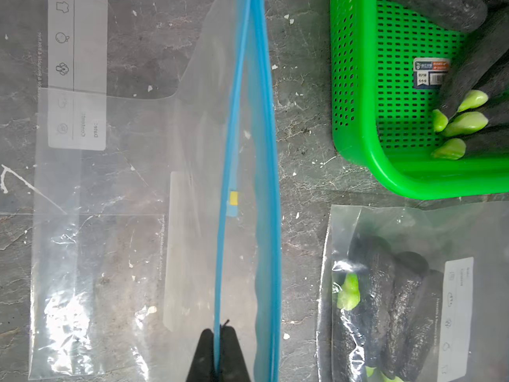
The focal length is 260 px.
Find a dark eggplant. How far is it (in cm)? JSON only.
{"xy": [412, 266], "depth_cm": 30.2}
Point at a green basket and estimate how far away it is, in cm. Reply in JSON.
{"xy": [369, 73], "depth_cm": 20.5}
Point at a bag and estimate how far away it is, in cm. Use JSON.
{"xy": [419, 304], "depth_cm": 30.5}
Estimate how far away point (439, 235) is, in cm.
34.3
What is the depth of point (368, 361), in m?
0.30
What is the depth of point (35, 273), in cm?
25.8
